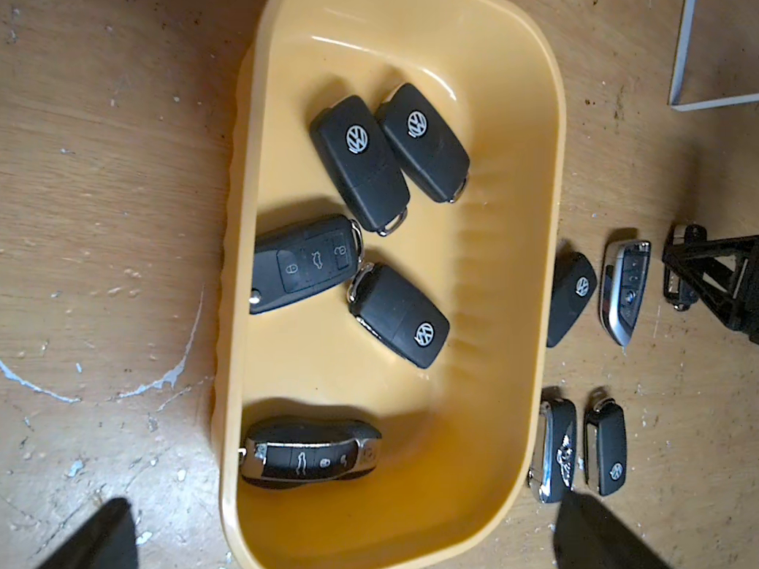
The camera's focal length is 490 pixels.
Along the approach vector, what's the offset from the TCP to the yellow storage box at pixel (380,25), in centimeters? The fingertips would draw even with the yellow storage box at pixel (380,25) after a forward move of 20.2 cm.
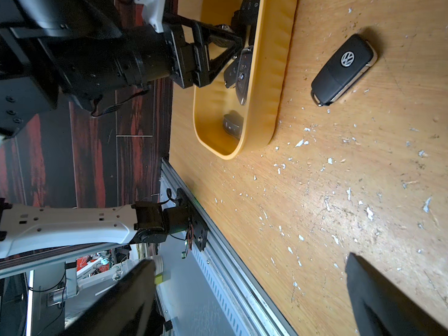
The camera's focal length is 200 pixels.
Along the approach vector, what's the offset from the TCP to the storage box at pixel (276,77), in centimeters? The fingertips would draw even with the storage box at pixel (276,77) after a forward move of 21.5 cm.
